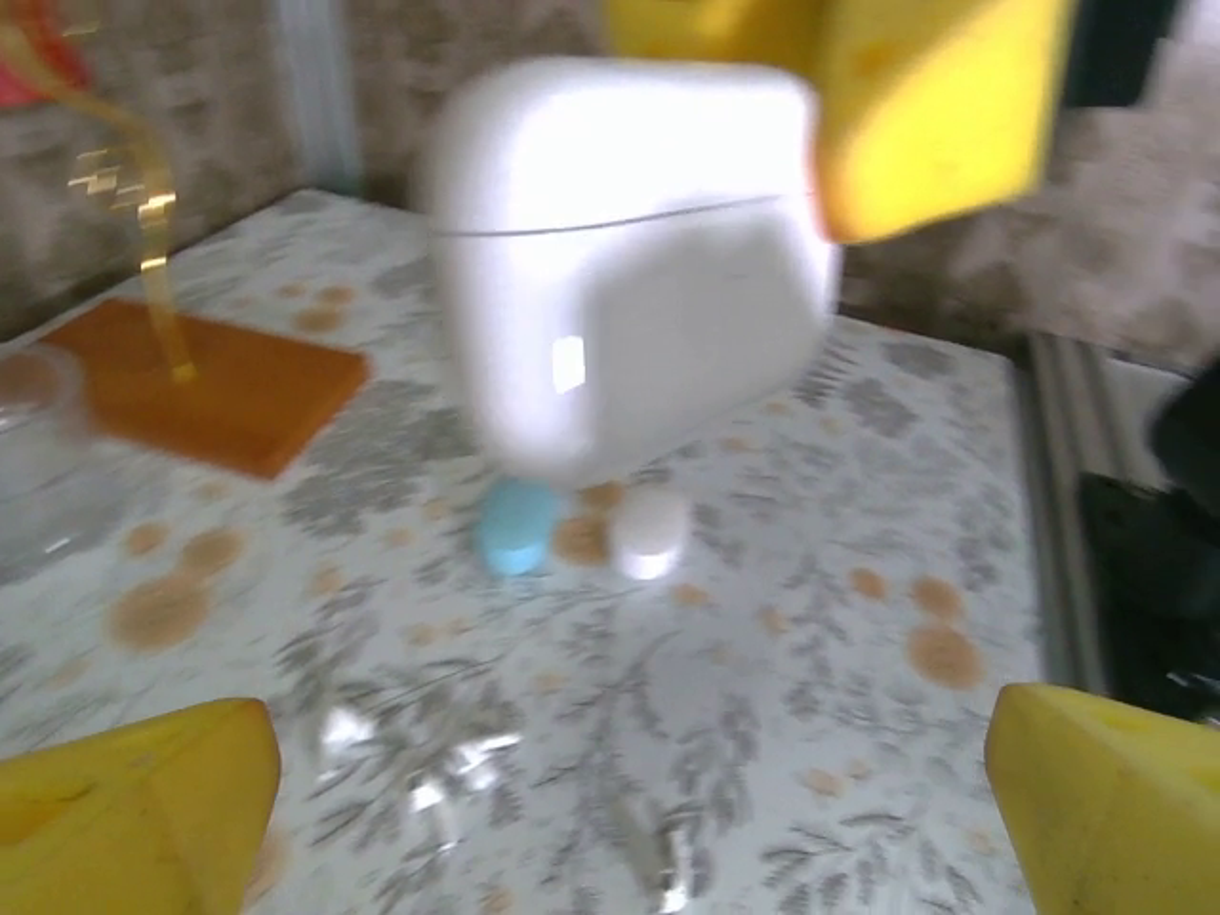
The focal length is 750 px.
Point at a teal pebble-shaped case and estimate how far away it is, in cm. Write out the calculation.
Pixel: (517, 528)
Edges: (479, 515), (551, 540)
Apparent size = sqrt((551 - 479)^2 + (540 - 515)^2) = 76 px
Real size: about 4.1 cm
Depth = focal length * real size / apparent size = 750 * 4.1 / 76 = 40.5 cm
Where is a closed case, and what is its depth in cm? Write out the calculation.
Pixel: (610, 267)
Edges: (603, 57), (665, 453)
Apparent size = sqrt((665 - 603)^2 + (453 - 57)^2) = 401 px
Real size: about 4.0 cm
Depth = focal length * real size / apparent size = 750 * 4.0 / 401 = 7.5 cm
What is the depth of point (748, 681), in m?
0.37
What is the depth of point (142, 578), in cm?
38.1
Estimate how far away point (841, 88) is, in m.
0.09
